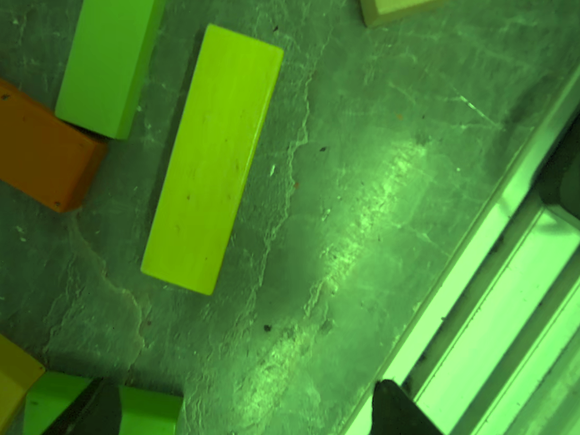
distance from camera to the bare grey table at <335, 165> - 0.145 meters
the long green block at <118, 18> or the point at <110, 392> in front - The point at <110, 392>
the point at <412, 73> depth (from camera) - 0.144 meters
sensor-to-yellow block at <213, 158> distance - 0.125 meters
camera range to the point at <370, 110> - 0.144 meters
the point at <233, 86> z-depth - 0.123 meters
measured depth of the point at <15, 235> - 0.133 meters
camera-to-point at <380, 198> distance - 0.149 meters
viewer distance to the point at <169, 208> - 0.126 meters
